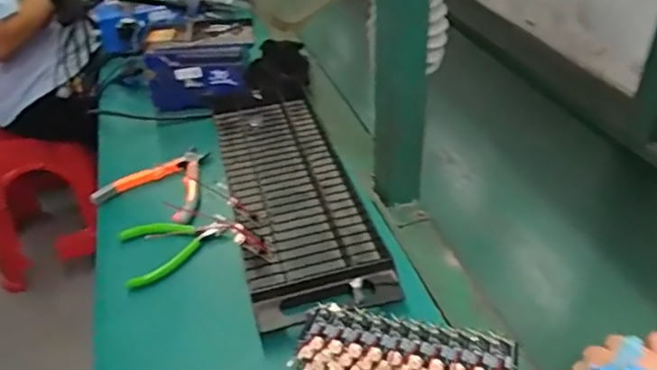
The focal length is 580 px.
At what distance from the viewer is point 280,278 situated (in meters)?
0.574

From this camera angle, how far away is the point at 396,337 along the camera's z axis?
463mm

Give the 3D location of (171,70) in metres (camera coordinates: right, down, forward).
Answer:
(-0.226, -0.164, 0.835)

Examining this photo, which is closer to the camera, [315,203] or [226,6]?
[315,203]

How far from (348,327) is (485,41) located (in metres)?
0.413

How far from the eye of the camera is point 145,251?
0.625 m

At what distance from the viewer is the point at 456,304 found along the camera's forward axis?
543 millimetres

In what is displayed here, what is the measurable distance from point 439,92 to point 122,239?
42.0 cm

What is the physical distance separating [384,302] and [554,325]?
0.351 metres

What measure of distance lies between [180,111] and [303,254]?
37.2 cm

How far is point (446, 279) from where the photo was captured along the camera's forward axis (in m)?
0.560

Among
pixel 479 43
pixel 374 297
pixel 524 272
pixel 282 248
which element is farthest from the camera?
pixel 524 272

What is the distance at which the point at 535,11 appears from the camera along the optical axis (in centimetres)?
105.5

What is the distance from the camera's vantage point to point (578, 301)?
2.470 feet

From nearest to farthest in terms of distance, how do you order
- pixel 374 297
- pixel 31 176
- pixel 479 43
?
1. pixel 374 297
2. pixel 479 43
3. pixel 31 176

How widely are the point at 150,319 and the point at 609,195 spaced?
568mm

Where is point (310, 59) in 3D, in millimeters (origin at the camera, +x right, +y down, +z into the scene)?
(-29, -206, 950)

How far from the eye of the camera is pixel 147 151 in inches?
31.49

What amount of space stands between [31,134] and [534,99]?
1.230m

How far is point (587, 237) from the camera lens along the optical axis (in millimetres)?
752

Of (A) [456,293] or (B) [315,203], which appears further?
(B) [315,203]

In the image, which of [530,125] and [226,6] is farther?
[226,6]

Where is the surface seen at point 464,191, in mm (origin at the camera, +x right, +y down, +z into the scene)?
(184, 9, 785)
